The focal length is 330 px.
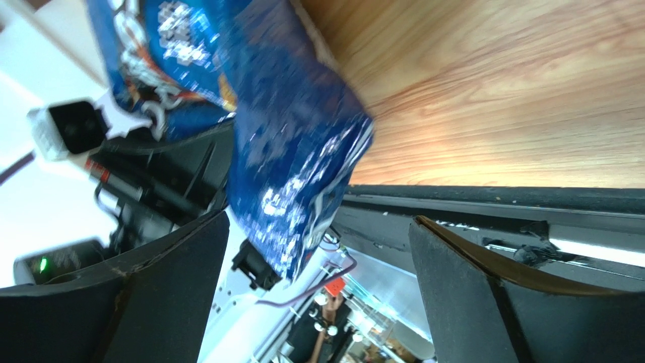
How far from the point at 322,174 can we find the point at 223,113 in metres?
0.14

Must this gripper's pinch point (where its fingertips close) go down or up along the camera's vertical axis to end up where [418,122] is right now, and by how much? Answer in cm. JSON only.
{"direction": "up", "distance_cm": 4.7}

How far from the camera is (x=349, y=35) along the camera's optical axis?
151 millimetres

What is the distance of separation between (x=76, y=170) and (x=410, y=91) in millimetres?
271

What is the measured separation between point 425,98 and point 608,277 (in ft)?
0.41

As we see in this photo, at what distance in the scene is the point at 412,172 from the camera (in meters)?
0.21

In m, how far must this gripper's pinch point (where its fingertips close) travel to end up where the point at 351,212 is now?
0.24

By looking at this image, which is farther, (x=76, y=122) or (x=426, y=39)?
(x=76, y=122)

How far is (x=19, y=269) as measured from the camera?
23.6 centimetres

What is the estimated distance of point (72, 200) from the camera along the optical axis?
27.43 inches

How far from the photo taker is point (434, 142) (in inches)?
6.78

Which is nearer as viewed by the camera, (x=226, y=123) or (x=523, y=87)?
(x=523, y=87)

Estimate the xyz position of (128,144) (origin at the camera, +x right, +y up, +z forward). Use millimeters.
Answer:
(-148, 28, 252)

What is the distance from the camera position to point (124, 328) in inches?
2.85

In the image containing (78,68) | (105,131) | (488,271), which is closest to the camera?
(488,271)

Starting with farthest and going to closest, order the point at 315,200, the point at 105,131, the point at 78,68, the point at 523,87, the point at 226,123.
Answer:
the point at 78,68 → the point at 105,131 → the point at 226,123 → the point at 315,200 → the point at 523,87

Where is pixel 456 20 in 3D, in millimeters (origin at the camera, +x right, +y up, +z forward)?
(47, 54, 109)

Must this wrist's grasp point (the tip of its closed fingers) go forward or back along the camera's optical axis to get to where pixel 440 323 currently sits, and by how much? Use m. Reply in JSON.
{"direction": "back", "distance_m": 0.040}

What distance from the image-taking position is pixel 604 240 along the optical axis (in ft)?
0.46

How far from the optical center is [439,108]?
0.15 m

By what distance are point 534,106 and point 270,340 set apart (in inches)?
35.61

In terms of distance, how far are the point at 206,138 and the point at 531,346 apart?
22.6 cm

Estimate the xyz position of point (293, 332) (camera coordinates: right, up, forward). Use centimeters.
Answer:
(-6.7, -41.4, 88.2)

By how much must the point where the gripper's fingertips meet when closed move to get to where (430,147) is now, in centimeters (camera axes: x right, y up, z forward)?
(6.2, 3.5, 2.8)

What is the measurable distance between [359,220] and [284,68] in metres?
0.28

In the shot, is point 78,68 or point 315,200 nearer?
point 315,200

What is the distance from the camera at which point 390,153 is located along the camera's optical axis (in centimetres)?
21.5
